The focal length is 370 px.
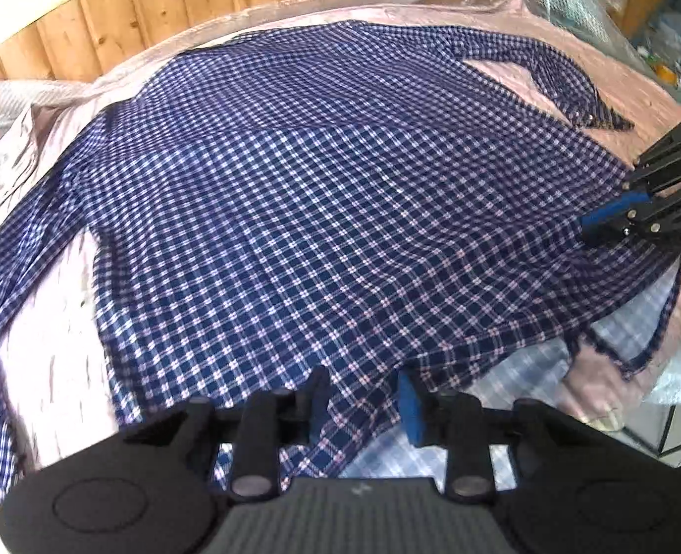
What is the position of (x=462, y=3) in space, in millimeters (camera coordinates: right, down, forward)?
(306, -733, 740)

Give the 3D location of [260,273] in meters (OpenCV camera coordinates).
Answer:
(-0.063, -0.003, 0.285)

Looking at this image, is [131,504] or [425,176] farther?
[425,176]

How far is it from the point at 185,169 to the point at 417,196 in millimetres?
247

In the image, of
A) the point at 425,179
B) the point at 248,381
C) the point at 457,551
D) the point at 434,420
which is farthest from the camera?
the point at 425,179

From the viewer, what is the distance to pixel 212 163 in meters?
0.367

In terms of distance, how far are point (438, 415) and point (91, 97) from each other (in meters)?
0.818

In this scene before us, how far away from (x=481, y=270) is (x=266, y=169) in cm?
22.8

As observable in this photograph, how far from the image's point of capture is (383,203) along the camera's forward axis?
12.47 inches

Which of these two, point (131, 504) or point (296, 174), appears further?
point (296, 174)

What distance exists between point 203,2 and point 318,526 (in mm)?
836

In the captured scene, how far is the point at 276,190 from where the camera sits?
0.340 meters

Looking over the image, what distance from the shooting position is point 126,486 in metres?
0.052

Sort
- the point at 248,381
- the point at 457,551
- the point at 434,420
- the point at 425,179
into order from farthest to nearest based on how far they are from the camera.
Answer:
the point at 425,179, the point at 248,381, the point at 434,420, the point at 457,551

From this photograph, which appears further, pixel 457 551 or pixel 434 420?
pixel 434 420

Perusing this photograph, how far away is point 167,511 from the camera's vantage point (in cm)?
4.9

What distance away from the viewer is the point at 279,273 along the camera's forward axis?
284mm

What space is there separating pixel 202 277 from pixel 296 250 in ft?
0.266

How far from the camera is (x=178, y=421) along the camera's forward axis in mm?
82

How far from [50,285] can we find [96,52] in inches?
20.22

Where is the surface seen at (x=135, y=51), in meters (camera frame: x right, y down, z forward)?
(-0.420, -0.457, 0.556)

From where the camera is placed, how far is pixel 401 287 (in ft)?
0.854

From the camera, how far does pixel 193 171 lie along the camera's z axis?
0.365 m
